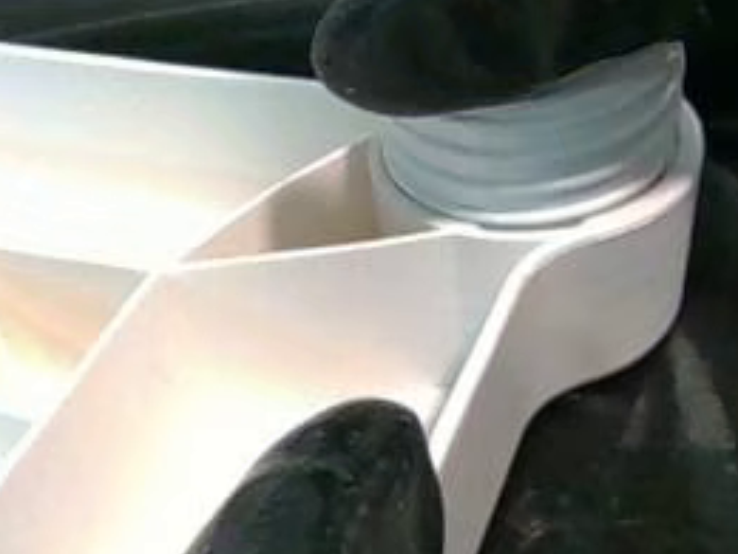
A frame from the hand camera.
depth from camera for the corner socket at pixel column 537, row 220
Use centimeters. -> Roughly 16.6 centimeters.
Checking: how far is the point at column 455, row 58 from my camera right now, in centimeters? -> Estimated at 14.5 centimeters.
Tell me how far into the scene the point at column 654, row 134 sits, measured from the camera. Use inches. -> It's about 6.5 inches away.
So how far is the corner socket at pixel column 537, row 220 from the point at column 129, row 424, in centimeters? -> ~6.3 centimeters
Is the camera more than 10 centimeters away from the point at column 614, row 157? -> Yes
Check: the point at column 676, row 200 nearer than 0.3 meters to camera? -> Yes
